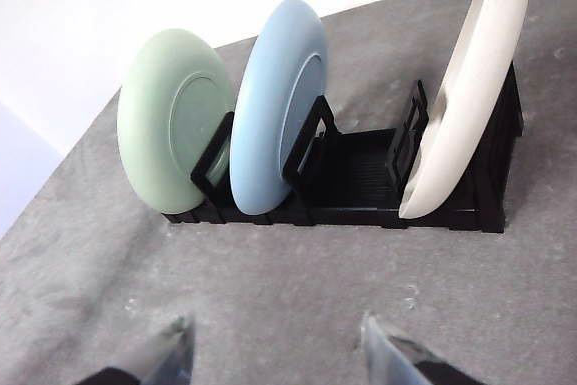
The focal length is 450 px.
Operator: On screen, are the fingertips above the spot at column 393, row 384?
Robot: Yes.
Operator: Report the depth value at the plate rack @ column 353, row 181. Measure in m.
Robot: 0.463 m.
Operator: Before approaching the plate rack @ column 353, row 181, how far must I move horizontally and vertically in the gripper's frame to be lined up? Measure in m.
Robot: Right by 0.075 m, down by 0.040 m.
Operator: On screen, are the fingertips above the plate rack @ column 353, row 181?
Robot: No.
